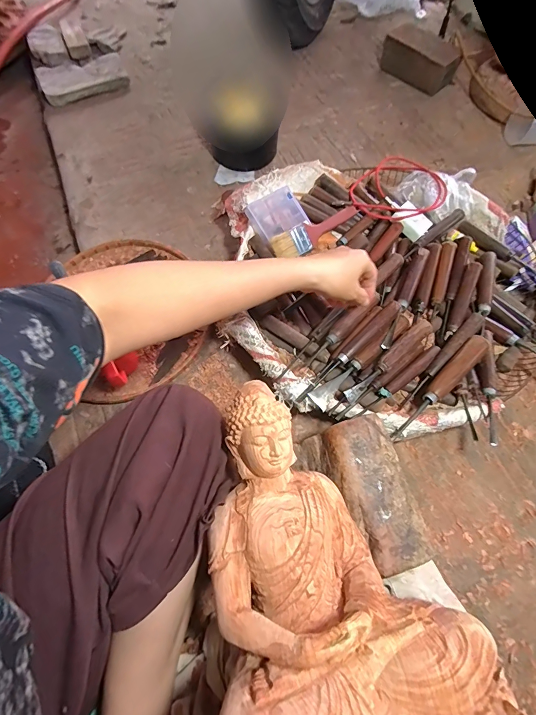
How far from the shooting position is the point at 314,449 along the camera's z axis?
452mm

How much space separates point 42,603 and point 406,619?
1.014 feet

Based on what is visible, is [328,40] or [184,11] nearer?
[184,11]

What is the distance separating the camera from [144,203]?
73.8cm

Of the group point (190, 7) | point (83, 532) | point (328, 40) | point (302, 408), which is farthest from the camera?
point (328, 40)

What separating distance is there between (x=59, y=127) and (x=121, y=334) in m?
0.869

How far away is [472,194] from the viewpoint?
65.5cm

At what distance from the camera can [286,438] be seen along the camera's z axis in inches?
13.62

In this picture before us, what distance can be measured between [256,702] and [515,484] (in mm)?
436

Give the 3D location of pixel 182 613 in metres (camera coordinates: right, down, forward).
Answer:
(-0.085, 0.256, 0.360)

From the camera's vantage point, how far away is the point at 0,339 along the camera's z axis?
20.1 cm

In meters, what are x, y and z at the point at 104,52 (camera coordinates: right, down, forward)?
(-0.444, -0.825, 0.974)

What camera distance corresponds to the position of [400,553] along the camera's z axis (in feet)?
1.239

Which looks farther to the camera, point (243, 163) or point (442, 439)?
point (243, 163)

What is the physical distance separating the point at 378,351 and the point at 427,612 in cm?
29.7

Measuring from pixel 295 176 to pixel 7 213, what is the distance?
2.154 feet

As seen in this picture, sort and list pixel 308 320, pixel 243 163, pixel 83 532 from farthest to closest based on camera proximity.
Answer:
1. pixel 243 163
2. pixel 308 320
3. pixel 83 532

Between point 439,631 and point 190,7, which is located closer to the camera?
point 439,631

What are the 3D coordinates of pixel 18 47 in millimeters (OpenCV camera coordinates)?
(-700, -869, 1009)

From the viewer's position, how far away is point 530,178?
0.770 metres

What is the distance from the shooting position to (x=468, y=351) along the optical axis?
485 mm

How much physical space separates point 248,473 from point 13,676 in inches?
8.22

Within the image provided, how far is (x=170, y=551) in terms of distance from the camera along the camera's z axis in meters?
0.336
